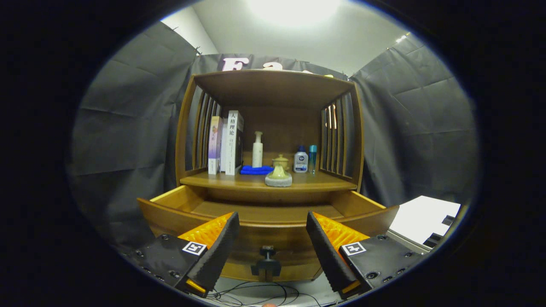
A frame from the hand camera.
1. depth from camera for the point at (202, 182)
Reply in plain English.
That's 33.4cm.
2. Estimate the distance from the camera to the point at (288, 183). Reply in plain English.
Somewhere near 36.1cm.
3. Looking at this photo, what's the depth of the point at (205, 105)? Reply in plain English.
I'd estimate 44.9cm.
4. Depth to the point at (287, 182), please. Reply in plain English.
The camera is 36.0cm from the point at (287, 182).
